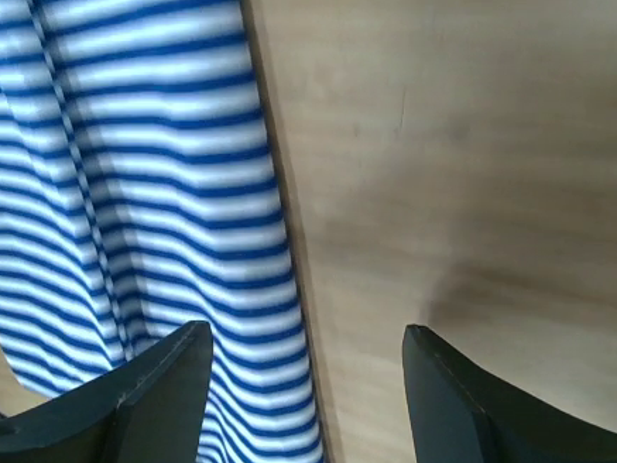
Estimate the distance between the camera and pixel (379,360).

I'd say 17.0 cm.

What distance separates pixel (266,431) from pixel (160,171)?

It's about 9.6 cm.

Estimate depth: pixel (414,270).

Roughly 14.9 cm from the viewpoint.

Give me the direct distance from pixel (530,299) to pixel (414,270).

approx 3.1 cm

Taking depth into account, what's the distance between pixel (379,360) and pixel (350,260)?

About 3.5 cm.

